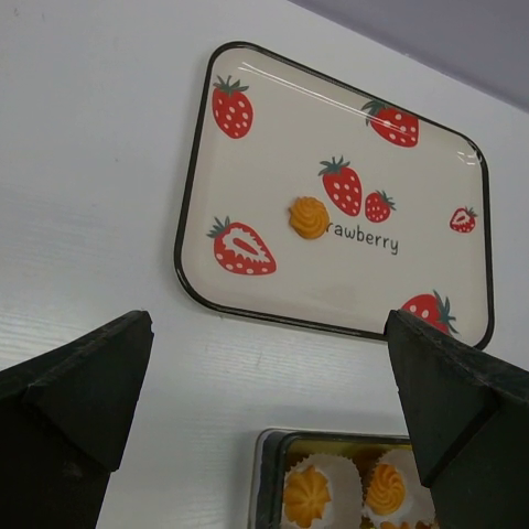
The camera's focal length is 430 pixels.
If only a small saucer is free to put one down on, which would fit on it more easily, the white strawberry-printed tray at column 285, row 132 or the printed strawberry at column 241, row 252? Answer: the printed strawberry
Is the arm less likely to bump nearby things while moving the printed strawberry at column 241, row 252 than while moving the white strawberry-printed tray at column 285, row 132? Answer: yes
